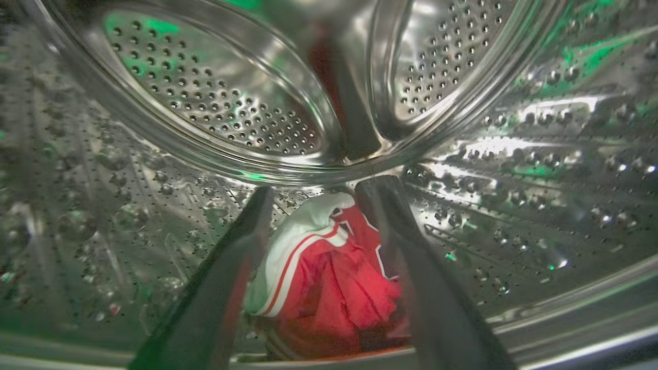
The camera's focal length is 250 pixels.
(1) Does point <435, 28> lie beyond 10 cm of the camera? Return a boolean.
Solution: True
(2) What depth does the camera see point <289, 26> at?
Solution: Approx. 26.9 cm.
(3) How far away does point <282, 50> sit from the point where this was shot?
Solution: Approx. 28.6 cm.
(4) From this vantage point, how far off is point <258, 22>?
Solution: Approx. 26.5 cm.
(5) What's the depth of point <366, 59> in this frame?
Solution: Approx. 29.7 cm.
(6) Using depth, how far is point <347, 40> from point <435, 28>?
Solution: Approx. 10.4 cm.
